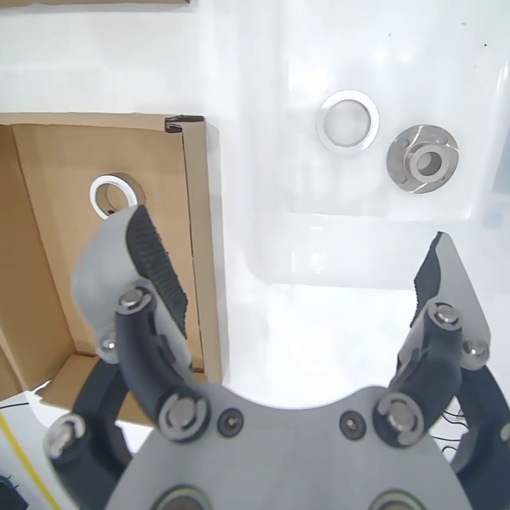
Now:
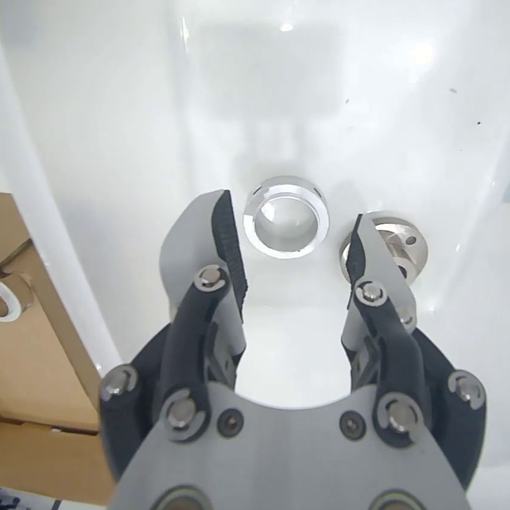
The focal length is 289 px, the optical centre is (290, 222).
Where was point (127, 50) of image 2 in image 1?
[250, 4]
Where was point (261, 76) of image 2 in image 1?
[334, 17]
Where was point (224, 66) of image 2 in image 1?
[310, 12]
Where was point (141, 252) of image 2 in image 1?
[235, 158]
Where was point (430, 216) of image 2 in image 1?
[457, 122]
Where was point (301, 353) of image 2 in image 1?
[353, 264]
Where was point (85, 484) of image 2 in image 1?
hidden
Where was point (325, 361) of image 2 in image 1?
[374, 273]
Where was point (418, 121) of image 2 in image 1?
[441, 45]
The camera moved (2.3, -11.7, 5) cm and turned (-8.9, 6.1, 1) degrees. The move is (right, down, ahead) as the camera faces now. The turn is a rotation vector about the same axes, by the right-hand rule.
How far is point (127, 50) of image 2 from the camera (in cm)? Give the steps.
Match in image 1: (250, 4)
Lens distortion: too large to triangulate
Depth ≈ 13.4 cm
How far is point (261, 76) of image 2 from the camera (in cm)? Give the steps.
Match in image 1: (334, 17)
Lens distortion: too large to triangulate
Depth ≈ 14.0 cm
